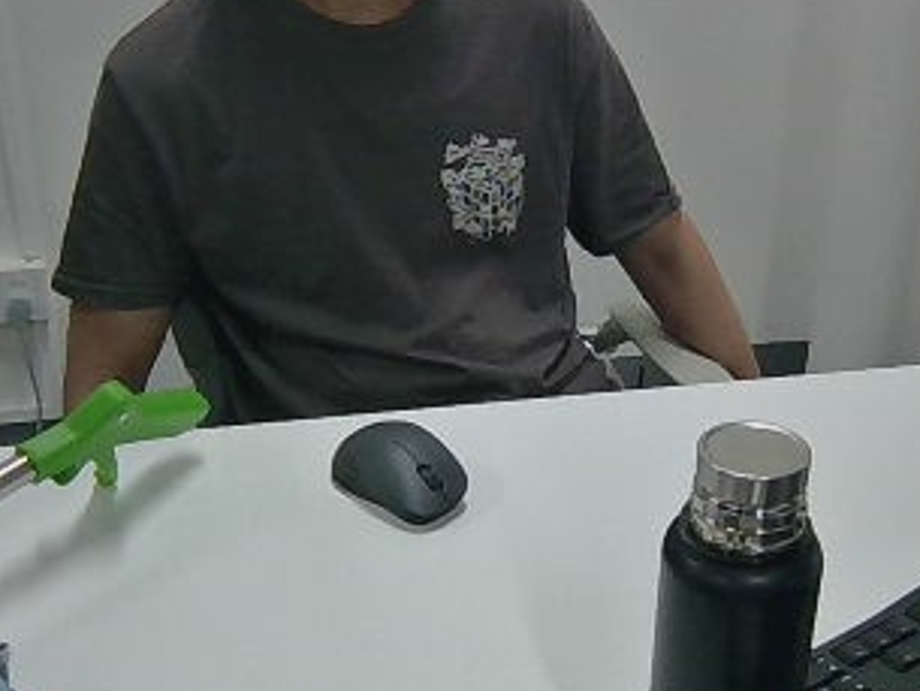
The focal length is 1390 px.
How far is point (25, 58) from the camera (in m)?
2.005
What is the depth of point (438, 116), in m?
1.235
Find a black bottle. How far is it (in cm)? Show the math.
Pixel: (740, 550)
Endpoints: (656, 649), (806, 662)
Size in pixels = sqrt((806 - 656)^2 + (662 - 649)^2) = 151 px
Real size: about 6.6 cm
Depth = focal length * real size / size in pixels = 1390 * 6.6 / 151 = 60.8 cm
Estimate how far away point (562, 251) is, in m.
1.351
